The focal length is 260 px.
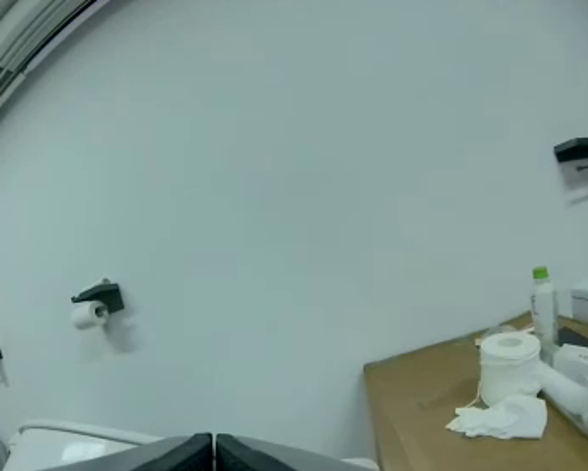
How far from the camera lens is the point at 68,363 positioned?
0.71m

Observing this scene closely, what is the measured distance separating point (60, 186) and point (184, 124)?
620 millimetres

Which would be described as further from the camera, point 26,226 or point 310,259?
point 26,226

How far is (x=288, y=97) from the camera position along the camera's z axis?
2.590ft

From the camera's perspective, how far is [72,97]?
0.88 meters

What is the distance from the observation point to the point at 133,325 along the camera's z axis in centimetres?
71.8

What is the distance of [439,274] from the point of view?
2.276 ft

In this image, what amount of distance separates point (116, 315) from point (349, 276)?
2.581 feet

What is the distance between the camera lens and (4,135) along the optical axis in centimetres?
92.5

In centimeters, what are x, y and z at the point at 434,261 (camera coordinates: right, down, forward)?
(38.0, 5.3, 69.9)

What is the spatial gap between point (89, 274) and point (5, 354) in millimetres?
934

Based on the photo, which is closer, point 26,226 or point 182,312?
point 182,312

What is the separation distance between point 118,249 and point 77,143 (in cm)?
53.9

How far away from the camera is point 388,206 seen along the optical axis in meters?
0.73

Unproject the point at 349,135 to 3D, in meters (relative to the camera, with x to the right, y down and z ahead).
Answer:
(0.160, -0.283, 0.761)

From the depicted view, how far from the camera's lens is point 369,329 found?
0.68 m

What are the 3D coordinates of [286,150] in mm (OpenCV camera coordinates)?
(-16, -244, 765)

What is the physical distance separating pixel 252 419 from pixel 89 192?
1024 mm

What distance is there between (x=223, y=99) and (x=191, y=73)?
184mm

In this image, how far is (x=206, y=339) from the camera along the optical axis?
27.52 inches
